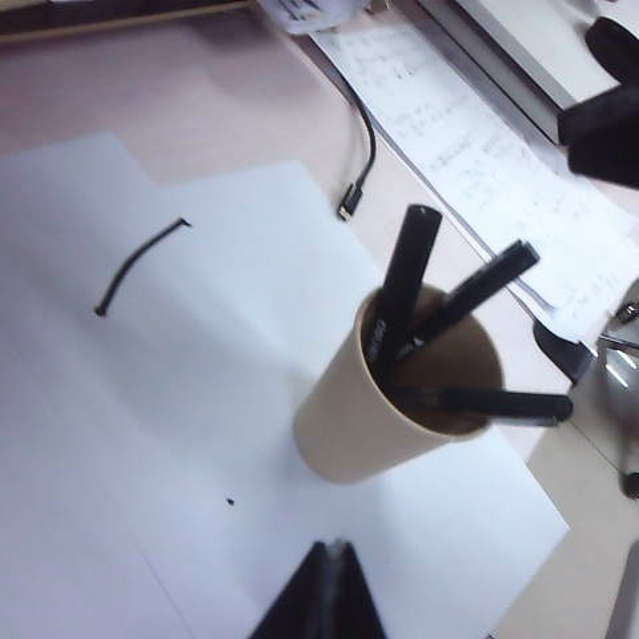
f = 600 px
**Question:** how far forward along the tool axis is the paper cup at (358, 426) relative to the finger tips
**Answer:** 13.8 cm

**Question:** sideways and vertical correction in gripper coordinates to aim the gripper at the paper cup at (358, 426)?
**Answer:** 0.7 cm left, 8.4 cm down

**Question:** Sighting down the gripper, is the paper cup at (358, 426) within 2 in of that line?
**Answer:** no

